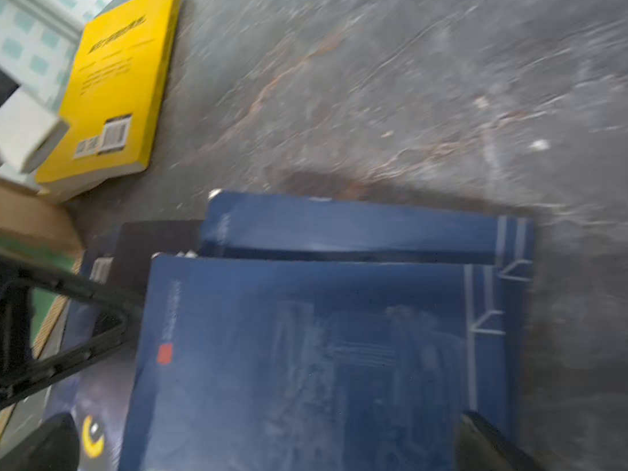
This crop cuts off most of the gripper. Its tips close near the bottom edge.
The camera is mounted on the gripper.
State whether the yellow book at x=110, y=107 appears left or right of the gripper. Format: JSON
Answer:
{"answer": "left"}
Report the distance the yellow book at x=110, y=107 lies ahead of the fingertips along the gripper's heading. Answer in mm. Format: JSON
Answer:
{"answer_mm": 328}
